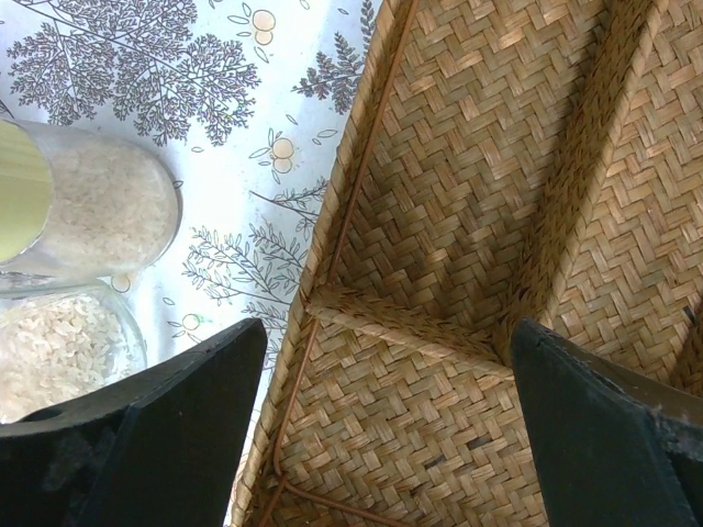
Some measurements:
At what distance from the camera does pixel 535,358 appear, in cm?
12.0 centimetres
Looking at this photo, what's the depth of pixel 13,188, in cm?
14.3 centimetres
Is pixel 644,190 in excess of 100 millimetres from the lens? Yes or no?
yes
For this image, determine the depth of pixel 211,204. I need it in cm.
23.0 centimetres
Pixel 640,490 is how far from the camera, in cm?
6.9 centimetres
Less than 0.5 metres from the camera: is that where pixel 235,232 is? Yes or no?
yes
